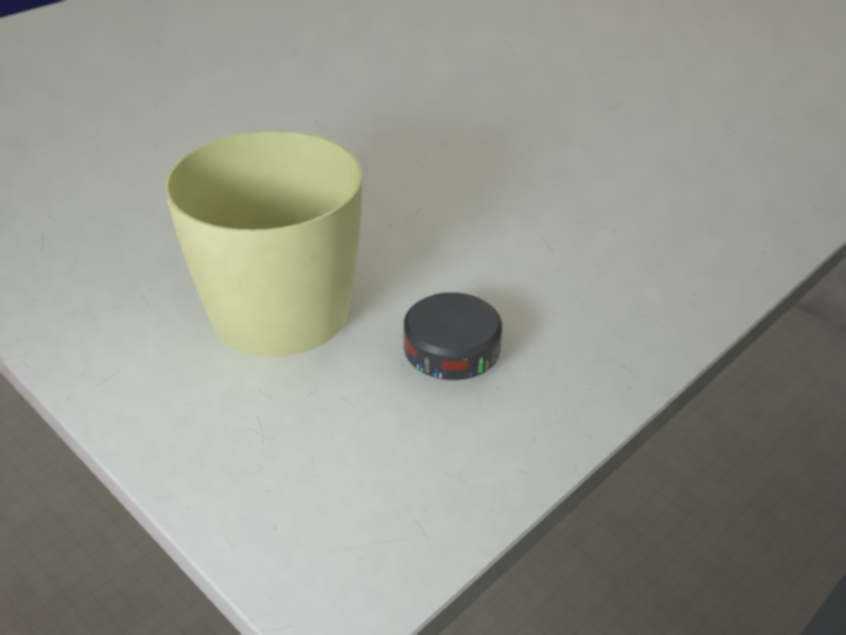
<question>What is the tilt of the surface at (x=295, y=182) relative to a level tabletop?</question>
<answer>Roughly 84°</answer>
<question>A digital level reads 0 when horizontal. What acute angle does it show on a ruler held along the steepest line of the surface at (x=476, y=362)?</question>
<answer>Roughly 90°</answer>
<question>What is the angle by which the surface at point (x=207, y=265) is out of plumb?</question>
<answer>Roughly 6°</answer>
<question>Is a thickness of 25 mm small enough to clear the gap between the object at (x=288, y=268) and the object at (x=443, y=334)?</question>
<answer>Yes</answer>
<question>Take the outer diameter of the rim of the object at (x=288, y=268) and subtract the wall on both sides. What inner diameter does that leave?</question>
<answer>Roughly 155 mm</answer>
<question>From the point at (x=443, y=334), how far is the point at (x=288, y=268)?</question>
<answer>Roughly 142 mm</answer>
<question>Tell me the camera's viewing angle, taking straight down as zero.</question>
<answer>Roughly 50°</answer>
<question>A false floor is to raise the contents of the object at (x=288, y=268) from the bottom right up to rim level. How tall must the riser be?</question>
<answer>Roughly 135 mm</answer>
